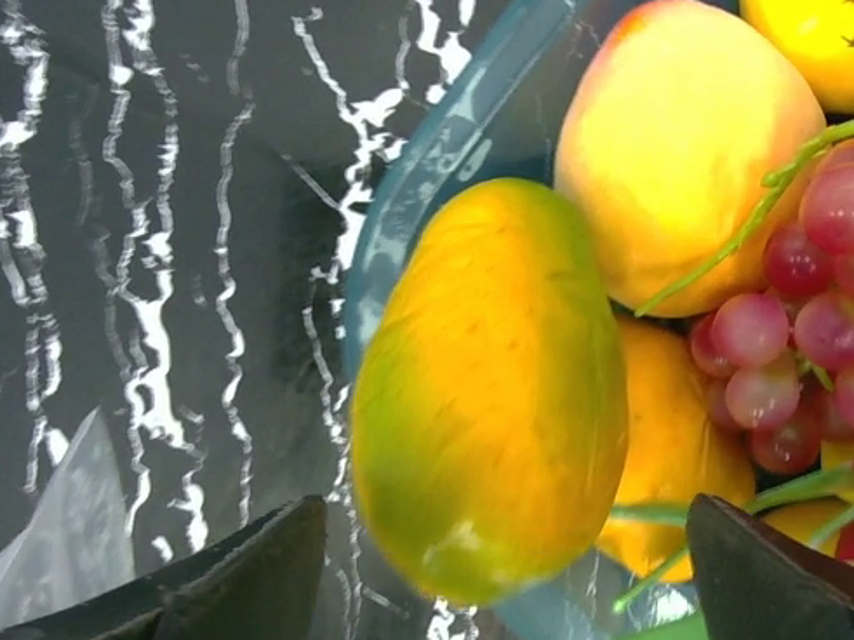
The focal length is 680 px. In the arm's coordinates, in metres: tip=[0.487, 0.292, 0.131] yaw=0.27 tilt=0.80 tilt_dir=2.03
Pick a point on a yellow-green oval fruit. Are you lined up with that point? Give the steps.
Yellow-green oval fruit: pixel (489, 399)
Going straight down, the gripper lands at: (504, 511)
Gap right in the image ≈ -0.001 m
Gap up in the image ≈ 0.025 m
Image right, in the arm's axes = (cos(yaw), sin(yaw)) = (cos(0.27), sin(0.27)) = (0.964, 0.267)
Image up, in the arm's axes = (-sin(yaw), cos(yaw)) = (-0.267, 0.964)
Move = gap right × image right + gap up × image up = -0.001 × (0.964, 0.267) + 0.025 × (-0.267, 0.964) = (-0.008, 0.024) m
Target = tip + move = (0.487, 0.292) + (-0.008, 0.024) = (0.479, 0.316) m
Length of the move = √((-0.008)² + 0.024²) = 0.025 m
Lined up (within 0.02 m)? 0.025 ≥ 0.02, so no
